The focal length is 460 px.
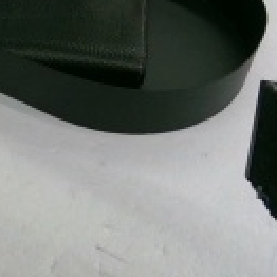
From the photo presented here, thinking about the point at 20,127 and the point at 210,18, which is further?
the point at 210,18

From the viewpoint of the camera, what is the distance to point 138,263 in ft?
0.597

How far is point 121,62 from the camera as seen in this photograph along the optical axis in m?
0.234

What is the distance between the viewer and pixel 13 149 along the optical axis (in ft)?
0.680

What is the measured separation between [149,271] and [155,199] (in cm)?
3.4

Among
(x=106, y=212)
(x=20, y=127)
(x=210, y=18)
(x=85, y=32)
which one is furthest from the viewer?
(x=210, y=18)

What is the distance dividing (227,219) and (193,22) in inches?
5.66

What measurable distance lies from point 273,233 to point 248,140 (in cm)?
5.2

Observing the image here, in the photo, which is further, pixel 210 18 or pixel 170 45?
pixel 210 18

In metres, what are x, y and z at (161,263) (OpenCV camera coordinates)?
(0.008, 0.049, 0.184)

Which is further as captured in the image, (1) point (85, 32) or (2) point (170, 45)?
(2) point (170, 45)

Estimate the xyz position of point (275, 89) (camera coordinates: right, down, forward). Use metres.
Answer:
(0.030, -0.011, 0.109)

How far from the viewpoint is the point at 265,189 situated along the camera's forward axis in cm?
11.6

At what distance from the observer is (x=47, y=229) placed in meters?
0.183

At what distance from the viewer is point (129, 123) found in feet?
0.724

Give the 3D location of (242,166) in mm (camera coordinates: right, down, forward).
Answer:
(47, 13, 226)

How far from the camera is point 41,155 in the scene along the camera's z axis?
20.8 centimetres

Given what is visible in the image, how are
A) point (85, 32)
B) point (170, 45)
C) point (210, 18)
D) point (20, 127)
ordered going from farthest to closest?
point (210, 18), point (170, 45), point (85, 32), point (20, 127)

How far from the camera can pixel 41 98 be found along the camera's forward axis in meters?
0.220

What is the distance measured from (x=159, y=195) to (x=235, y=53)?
11.5 cm

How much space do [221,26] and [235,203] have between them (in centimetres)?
13.1

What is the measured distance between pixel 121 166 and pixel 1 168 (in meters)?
0.055

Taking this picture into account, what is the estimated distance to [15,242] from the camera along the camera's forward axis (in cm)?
17.7
